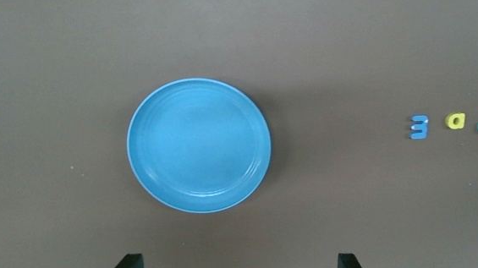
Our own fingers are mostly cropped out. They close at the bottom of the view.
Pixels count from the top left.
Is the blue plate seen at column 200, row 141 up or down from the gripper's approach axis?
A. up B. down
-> A
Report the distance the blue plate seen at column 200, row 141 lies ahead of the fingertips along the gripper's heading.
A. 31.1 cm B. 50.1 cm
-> A
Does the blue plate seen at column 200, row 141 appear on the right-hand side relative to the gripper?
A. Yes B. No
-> B
